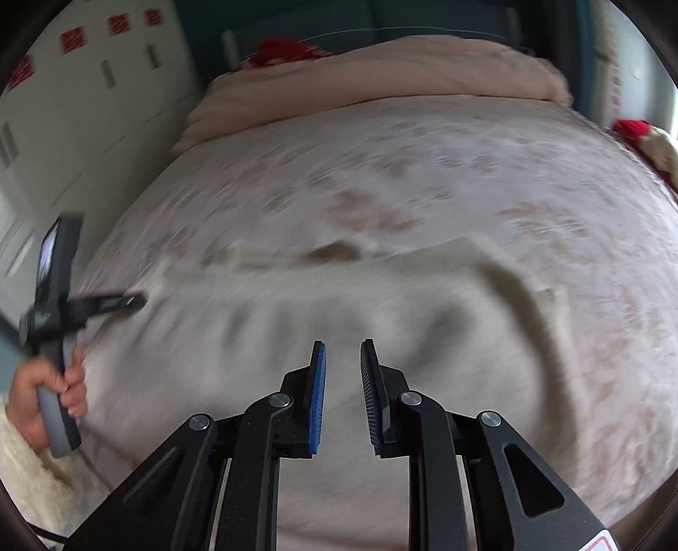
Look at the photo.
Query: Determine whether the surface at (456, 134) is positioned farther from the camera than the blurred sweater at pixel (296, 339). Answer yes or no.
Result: yes
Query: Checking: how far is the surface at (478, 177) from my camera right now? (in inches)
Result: Roughly 13.6 in.
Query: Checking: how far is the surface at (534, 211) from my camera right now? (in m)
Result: I'd say 0.282 m.
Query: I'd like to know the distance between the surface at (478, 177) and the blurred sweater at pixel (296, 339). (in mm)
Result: Approximately 355 mm.
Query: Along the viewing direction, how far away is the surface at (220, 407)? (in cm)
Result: It's about 19.9 cm away.
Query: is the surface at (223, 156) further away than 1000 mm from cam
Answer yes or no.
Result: no
